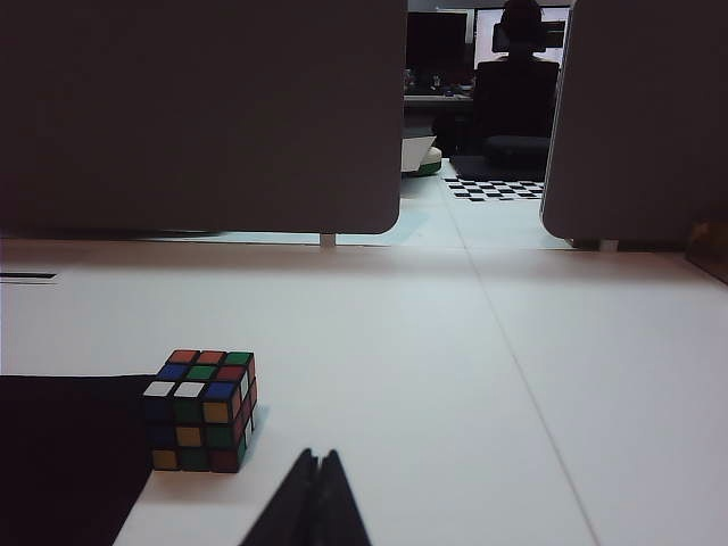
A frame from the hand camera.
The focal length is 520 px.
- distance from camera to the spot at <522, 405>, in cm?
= 41.2
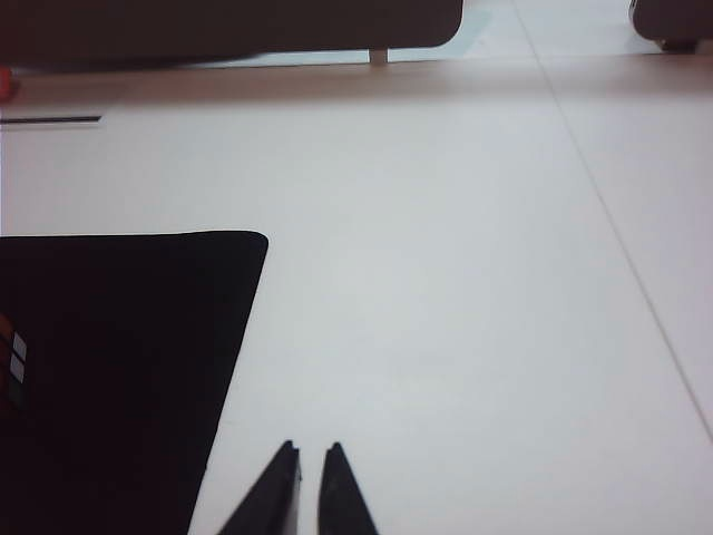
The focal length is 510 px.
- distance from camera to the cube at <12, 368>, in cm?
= 31.2
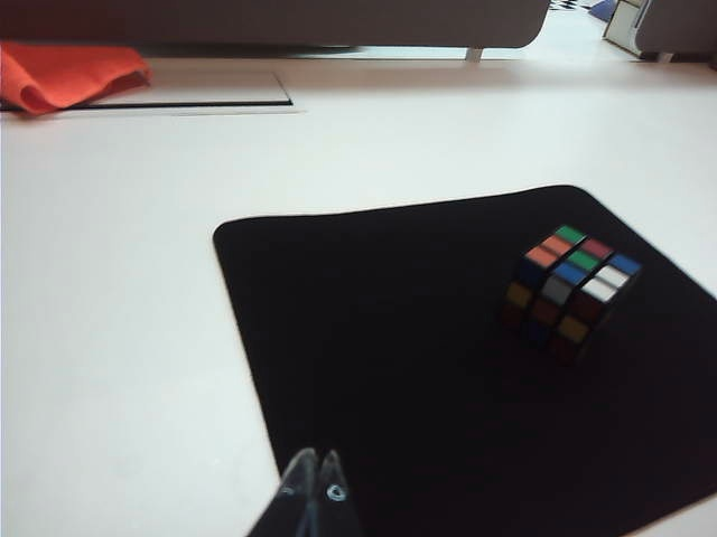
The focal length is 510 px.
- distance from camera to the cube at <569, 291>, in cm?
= 30.5
